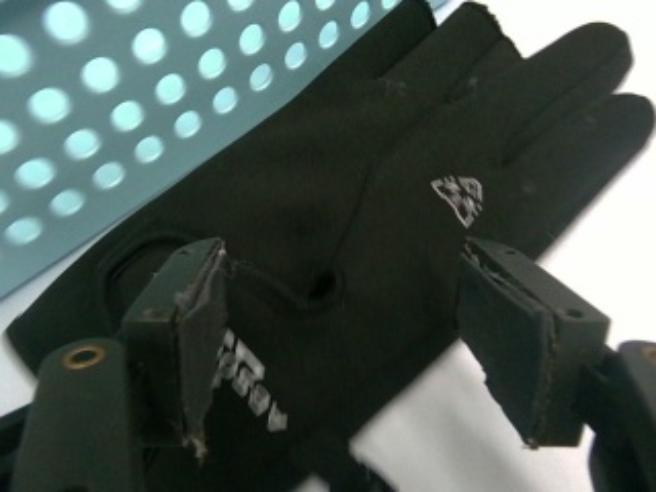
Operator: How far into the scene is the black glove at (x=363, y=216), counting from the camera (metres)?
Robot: 0.123
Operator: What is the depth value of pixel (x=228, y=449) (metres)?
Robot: 0.094
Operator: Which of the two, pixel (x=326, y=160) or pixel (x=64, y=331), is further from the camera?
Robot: pixel (x=326, y=160)
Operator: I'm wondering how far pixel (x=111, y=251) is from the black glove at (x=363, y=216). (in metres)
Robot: 0.074
